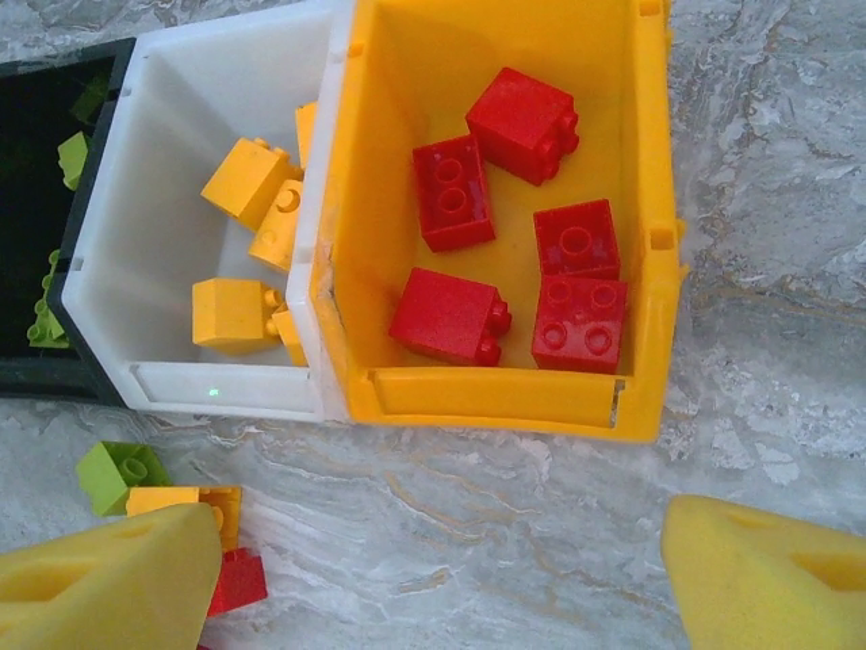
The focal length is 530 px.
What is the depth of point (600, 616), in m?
0.20
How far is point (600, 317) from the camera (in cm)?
19.3
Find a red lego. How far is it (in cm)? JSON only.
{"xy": [521, 121], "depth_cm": 23.4}
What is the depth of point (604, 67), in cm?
23.8
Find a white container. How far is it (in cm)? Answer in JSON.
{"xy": [218, 81], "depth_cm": 27.3}
